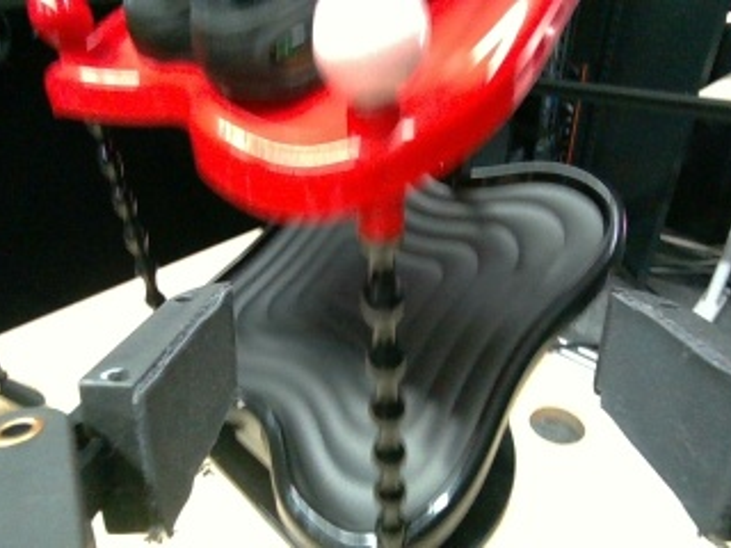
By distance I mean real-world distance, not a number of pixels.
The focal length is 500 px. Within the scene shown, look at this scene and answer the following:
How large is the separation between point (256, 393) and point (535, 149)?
190.2cm

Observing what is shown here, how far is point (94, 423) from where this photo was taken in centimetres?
6.5

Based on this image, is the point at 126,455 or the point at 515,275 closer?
the point at 126,455

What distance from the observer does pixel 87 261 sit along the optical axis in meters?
1.236

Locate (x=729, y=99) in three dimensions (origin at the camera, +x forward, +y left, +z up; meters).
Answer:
(1.056, -0.783, 0.376)

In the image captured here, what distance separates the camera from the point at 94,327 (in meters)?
0.606

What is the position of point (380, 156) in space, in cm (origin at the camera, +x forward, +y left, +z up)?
(14.1, -0.4, 3.3)

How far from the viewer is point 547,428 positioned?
0.445 metres

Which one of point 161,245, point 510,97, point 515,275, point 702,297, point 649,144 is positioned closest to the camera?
point 510,97

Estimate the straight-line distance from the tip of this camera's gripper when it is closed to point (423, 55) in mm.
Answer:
63

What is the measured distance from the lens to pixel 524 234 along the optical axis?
1.145 ft

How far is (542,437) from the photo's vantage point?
43.7 cm

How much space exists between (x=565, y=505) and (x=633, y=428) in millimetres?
347

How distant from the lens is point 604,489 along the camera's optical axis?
390 millimetres

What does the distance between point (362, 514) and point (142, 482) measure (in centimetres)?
23.1

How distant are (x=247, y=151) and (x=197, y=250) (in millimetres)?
1319

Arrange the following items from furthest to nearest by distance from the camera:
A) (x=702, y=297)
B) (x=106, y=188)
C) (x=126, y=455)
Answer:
(x=702, y=297) > (x=106, y=188) > (x=126, y=455)

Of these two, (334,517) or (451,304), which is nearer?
(334,517)

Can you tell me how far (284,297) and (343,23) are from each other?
0.293 meters

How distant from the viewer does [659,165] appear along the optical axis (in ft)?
4.672

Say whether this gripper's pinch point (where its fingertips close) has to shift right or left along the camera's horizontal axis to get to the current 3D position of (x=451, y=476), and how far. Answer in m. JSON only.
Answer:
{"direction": "right", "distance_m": 0.037}

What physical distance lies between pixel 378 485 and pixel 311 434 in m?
0.092

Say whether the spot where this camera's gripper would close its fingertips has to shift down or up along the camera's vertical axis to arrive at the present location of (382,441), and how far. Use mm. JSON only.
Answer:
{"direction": "down", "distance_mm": 65}

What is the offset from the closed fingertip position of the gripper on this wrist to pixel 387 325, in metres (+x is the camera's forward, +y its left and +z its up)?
(0.067, 0.001, -0.012)

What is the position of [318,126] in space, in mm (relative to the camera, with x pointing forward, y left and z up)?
(173, 16, 51)

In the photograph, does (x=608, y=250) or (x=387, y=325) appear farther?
(x=608, y=250)

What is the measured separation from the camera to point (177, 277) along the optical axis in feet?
2.308
